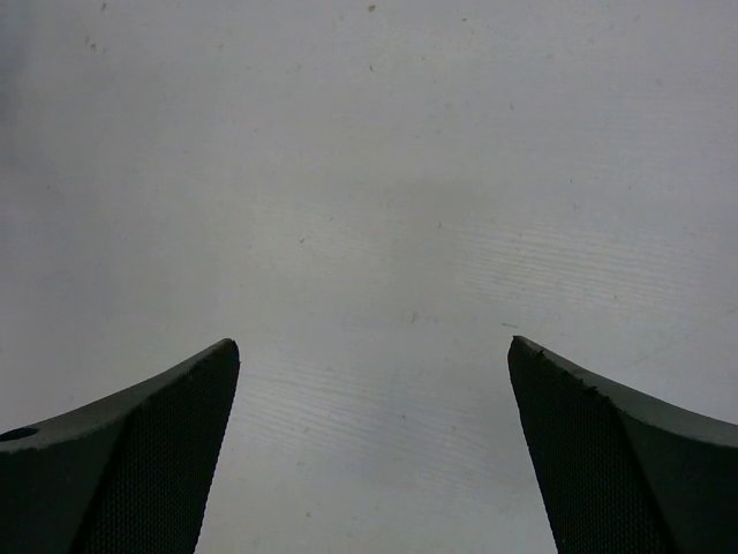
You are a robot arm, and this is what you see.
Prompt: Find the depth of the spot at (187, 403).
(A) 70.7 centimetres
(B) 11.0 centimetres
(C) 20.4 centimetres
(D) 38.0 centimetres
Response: (B)

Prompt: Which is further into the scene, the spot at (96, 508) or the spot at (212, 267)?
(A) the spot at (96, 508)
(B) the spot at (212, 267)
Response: (B)

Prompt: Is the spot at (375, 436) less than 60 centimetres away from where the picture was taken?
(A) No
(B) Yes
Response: (B)

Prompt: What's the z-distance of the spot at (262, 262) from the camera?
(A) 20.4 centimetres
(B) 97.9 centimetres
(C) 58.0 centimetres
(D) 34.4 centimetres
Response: (D)

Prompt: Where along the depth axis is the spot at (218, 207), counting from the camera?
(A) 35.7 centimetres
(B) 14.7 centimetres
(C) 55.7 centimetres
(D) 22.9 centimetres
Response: (A)

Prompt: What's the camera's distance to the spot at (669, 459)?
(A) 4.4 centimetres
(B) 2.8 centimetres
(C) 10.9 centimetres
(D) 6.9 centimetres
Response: (D)

